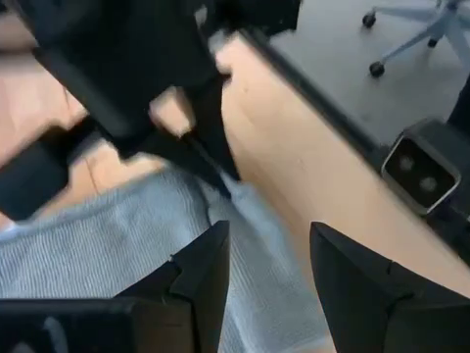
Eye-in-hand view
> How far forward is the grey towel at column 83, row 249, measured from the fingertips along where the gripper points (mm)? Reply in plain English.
Depth-wise, along the approach, the grey towel at column 83, row 249 lies in front of the fingers by 90 millimeters.
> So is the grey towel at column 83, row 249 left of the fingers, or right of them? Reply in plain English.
Aligning the TCP with the grey towel at column 83, row 249 requires a shift to the left.
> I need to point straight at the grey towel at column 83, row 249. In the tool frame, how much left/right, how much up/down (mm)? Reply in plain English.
To line the gripper up with the grey towel at column 83, row 249 in its own frame, it should move 119 millimeters left and 63 millimeters down.
